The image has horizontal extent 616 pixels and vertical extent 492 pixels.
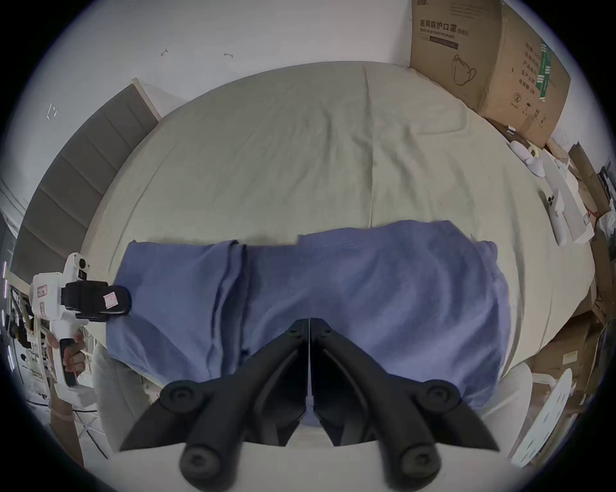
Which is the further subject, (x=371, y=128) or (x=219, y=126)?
(x=219, y=126)

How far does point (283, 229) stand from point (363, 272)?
9.5 centimetres

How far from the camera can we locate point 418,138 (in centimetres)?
23.3

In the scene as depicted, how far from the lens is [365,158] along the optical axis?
223 mm

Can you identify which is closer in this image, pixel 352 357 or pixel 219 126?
pixel 352 357

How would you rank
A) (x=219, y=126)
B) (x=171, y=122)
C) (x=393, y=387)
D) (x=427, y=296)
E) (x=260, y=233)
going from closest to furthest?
1. (x=393, y=387)
2. (x=427, y=296)
3. (x=260, y=233)
4. (x=219, y=126)
5. (x=171, y=122)

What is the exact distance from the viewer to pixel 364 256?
16.4cm

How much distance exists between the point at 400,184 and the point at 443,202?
0.198ft

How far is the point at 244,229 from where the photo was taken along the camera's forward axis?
20.5 cm

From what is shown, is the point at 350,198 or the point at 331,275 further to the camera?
the point at 350,198

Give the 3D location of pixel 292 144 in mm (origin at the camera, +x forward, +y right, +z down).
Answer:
(258, -24, -160)

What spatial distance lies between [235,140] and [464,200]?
0.397 meters

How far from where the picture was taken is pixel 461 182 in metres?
0.189

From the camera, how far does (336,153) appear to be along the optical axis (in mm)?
235

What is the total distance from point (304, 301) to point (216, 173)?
0.813 feet

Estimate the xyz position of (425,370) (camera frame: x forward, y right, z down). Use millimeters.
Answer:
(115, 104, 110)

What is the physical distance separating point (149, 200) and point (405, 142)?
1.625ft

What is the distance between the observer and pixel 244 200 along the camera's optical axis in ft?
0.734

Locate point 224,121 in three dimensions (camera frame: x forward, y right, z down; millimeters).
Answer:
(357, -211, -313)

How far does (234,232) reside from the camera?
20.6cm

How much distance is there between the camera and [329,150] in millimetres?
240

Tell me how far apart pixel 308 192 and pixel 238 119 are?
31.6 centimetres

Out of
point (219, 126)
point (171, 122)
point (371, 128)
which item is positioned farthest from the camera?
point (171, 122)
